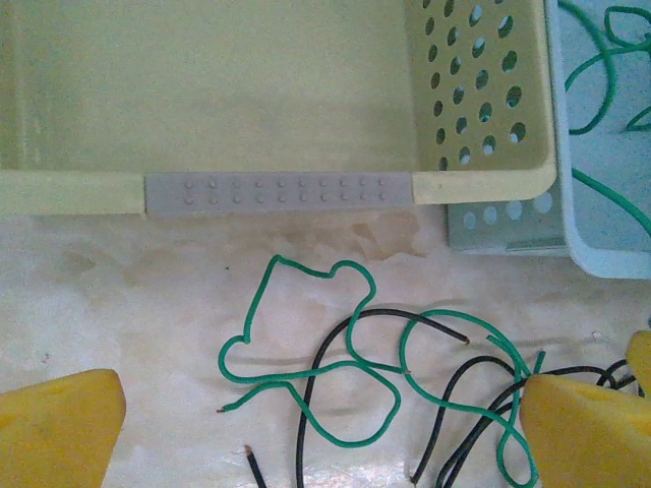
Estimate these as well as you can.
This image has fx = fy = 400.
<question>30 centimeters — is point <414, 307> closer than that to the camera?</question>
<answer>Yes.</answer>
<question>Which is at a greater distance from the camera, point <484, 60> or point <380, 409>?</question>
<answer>Point <380, 409>.</answer>
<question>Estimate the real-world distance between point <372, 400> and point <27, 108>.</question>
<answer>20.6 centimeters.</answer>
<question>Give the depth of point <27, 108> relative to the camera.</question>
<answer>16.5 centimeters.</answer>
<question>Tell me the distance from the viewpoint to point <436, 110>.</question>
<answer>20.9 centimeters.</answer>
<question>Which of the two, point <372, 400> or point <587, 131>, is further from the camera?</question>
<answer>Point <587, 131>.</answer>
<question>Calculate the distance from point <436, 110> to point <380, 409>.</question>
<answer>15.8 centimeters.</answer>
